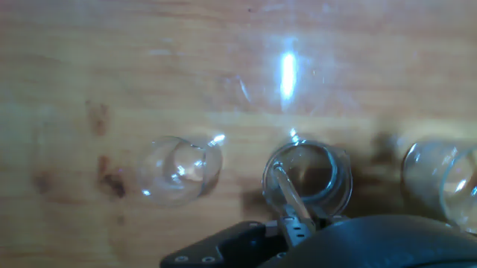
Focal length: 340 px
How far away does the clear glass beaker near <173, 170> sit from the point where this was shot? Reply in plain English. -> The estimated depth of the clear glass beaker near <173, 170> from the camera is 16.9 inches.
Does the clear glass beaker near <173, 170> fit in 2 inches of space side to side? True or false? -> false
